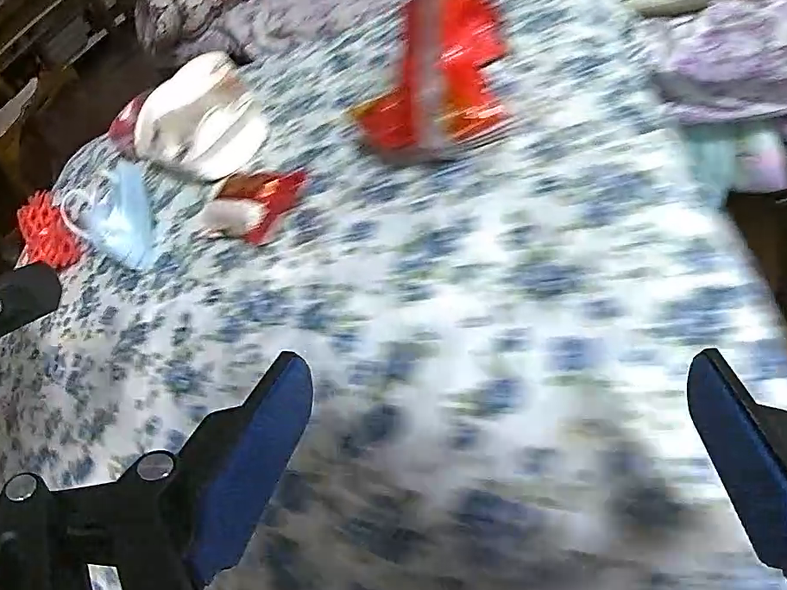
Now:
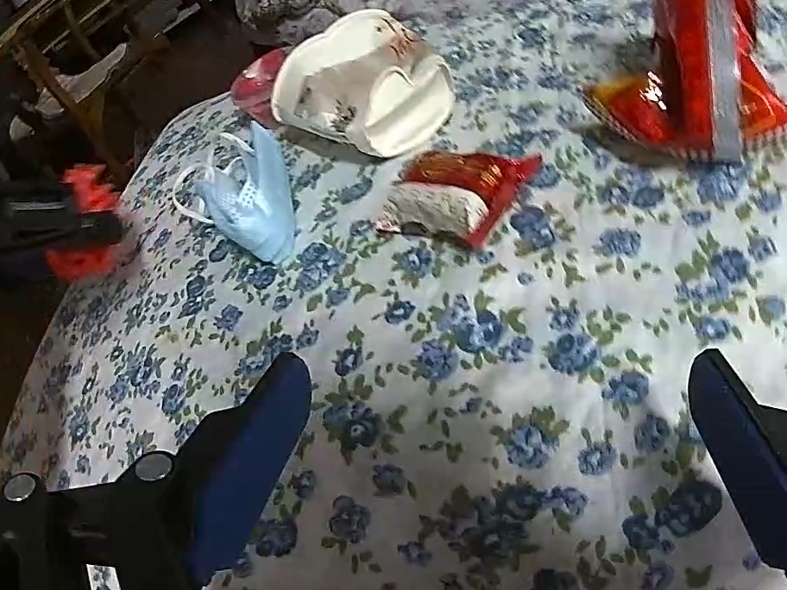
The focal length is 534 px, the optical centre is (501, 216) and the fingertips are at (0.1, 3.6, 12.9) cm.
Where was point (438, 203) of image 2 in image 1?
[234, 213]
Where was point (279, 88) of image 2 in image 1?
[138, 130]
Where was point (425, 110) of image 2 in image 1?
[244, 138]
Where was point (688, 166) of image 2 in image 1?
[426, 164]
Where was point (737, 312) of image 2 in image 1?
[439, 278]
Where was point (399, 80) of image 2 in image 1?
[220, 116]
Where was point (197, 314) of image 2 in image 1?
[88, 316]
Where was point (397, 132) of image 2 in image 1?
[222, 158]
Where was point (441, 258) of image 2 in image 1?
[244, 254]
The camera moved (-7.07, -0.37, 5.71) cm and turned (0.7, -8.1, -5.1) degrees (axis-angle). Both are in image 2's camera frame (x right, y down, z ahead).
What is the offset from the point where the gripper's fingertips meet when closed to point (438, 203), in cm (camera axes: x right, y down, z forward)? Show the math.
Match in image 1: (234, 213)
Lens distortion: too large to triangulate
Estimated depth ≈ 19.1 cm
Right of the camera = (x − centre x) × depth / focal length = (438 − 501) × 19.1 / 534 = -2.3 cm
Down from the camera = (y − centre y) × depth / focal length = (203 − 216) × 19.1 / 534 = -0.5 cm
From the fingertips = (right, down, depth) − fingertips = (-2.3, -0.5, 19.1) − (0.1, 3.6, 12.9) = (-2.4, -4.1, 6.2) cm
Between the fingers? no
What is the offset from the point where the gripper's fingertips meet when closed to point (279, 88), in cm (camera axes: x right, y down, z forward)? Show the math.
Match in image 1: (138, 130)
Lens distortion: too large to triangulate
Estimated depth ≈ 26.8 cm
Right of the camera ≈ -12.2 cm
Down from the camera ≈ -7.0 cm
From the fingertips = (right, down, depth) − fingertips = (-12.2, -7.0, 26.8) − (0.1, 3.6, 12.9) = (-12.3, -10.6, 13.9) cm
Between the fingers? no
